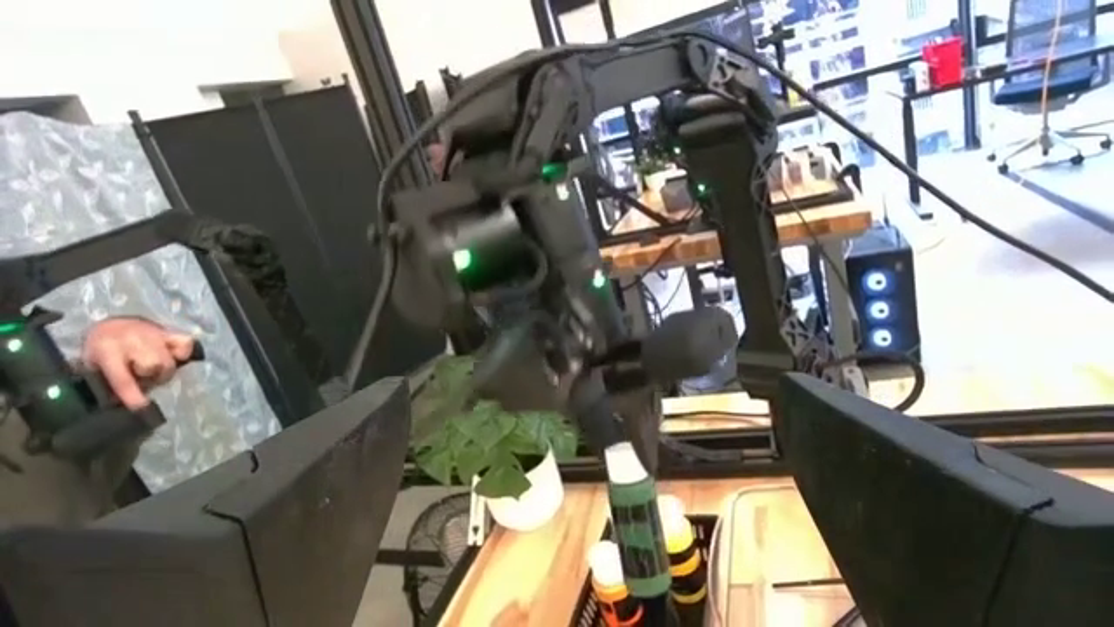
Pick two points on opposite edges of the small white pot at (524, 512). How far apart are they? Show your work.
Physical size: about 8.5 cm
Edge pixels: (502, 523), (559, 477)
Size in pixels = sqrt((559 - 502)^2 + (523 - 477)^2) = 73 px
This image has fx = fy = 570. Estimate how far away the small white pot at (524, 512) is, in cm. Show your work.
Depth = focal length * physical size / size in pixels = 570 * 8.5 / 73 = 66.4 cm
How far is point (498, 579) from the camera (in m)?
0.606
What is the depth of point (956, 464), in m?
0.068
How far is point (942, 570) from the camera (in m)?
0.068
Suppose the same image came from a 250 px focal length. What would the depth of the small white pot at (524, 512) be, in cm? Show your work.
Depth = focal length * physical size / size in pixels = 250 * 8.5 / 73 = 29.1 cm
